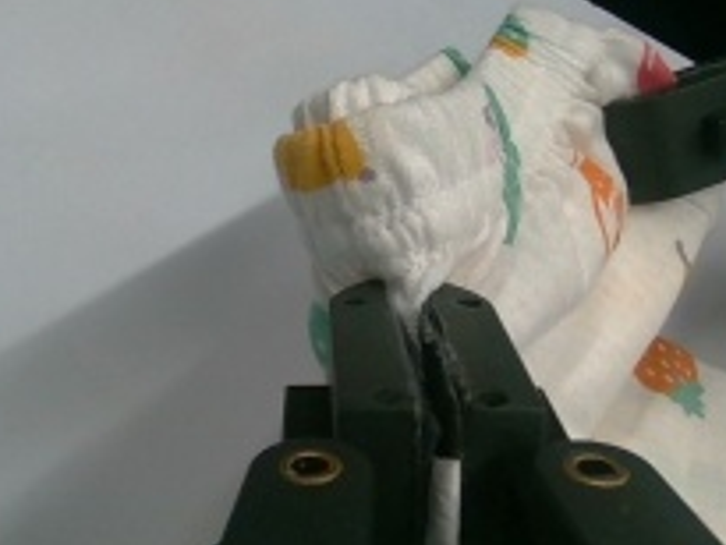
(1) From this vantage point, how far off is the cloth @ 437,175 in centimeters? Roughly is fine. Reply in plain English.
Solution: The cloth @ 437,175 sits about 12cm away.
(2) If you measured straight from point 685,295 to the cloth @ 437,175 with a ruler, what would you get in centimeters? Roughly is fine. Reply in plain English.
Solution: Close to 17cm.
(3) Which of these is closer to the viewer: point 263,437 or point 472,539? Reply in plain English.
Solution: Point 472,539 is nearer the lens.
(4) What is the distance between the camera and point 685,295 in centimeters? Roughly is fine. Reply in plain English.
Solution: Approximately 26cm.
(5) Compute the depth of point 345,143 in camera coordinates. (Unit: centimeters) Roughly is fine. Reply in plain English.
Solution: Roughly 11cm from the viewpoint.
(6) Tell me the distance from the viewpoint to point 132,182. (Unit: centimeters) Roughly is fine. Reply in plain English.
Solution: Estimated at 21cm.
